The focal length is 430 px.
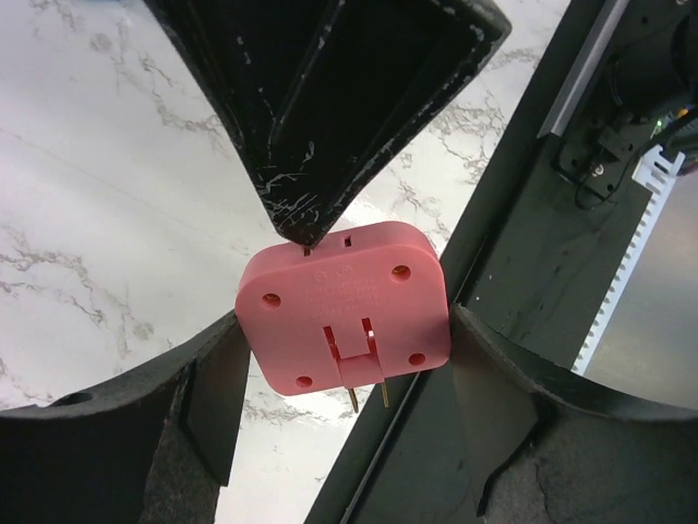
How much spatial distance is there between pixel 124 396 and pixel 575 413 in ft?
0.243

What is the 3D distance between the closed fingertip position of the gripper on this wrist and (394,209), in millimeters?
191

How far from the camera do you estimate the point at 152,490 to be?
72mm

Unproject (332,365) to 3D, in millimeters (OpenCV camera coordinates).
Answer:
(-8, 34, 142)

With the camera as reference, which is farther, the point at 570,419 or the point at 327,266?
the point at 327,266

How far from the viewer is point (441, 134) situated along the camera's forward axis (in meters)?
0.334

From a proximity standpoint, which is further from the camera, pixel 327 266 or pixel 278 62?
pixel 327 266

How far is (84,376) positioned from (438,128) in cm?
31.1

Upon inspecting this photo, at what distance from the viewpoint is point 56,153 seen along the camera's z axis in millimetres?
277

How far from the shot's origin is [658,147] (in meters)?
0.378

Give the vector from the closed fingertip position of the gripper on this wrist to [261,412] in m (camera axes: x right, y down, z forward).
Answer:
(-0.067, 0.090, 0.162)

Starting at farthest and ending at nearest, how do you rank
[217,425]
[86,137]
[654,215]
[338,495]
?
[654,215]
[338,495]
[86,137]
[217,425]

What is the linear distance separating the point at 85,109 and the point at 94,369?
0.174m

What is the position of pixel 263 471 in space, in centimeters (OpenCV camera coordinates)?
(-6.8, 15.3, 31.3)

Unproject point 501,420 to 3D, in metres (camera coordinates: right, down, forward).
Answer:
(0.032, 0.034, 0.093)

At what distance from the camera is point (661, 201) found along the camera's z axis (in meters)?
0.378

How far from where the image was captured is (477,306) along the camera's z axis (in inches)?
13.50

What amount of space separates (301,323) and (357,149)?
6.0 centimetres

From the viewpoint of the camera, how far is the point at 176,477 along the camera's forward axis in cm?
8.1

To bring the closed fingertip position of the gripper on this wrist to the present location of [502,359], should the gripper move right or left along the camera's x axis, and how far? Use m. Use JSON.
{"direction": "right", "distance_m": 0.034}

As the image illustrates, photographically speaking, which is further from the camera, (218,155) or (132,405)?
(218,155)

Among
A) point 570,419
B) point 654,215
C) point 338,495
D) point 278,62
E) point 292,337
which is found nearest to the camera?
point 570,419

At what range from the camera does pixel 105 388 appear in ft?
0.264

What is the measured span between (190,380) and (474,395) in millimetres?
71

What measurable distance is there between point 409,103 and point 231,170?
240 millimetres

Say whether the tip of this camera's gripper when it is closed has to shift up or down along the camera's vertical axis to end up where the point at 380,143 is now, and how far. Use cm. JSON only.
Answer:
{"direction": "up", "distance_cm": 4.5}

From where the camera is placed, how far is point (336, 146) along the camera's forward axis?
9.8 cm
